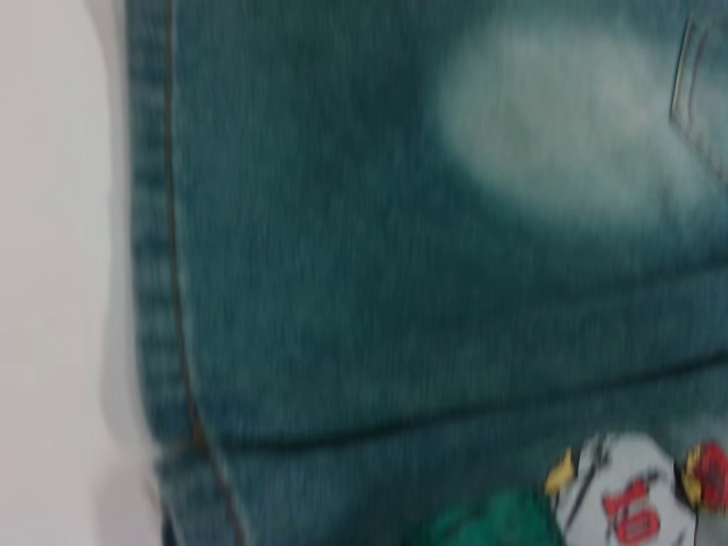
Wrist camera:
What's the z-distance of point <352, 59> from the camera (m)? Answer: 0.283m
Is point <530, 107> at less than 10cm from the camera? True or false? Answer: false
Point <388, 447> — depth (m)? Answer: 0.223m
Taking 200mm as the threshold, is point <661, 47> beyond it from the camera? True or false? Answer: true
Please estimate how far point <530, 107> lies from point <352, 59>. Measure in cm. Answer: 8.1cm
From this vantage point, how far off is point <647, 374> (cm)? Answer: 26.7cm
